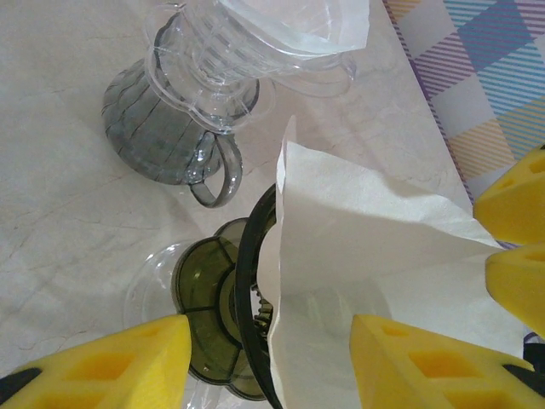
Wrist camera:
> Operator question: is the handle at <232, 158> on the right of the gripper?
No.
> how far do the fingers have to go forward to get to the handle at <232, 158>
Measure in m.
Around 0.15m.
